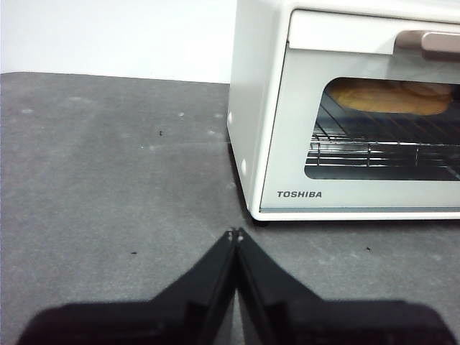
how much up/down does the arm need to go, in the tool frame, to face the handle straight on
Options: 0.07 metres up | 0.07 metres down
0.07 metres up
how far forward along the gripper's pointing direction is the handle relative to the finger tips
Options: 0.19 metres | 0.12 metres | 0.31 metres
0.12 metres
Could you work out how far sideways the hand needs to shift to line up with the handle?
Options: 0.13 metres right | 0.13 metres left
0.13 metres right
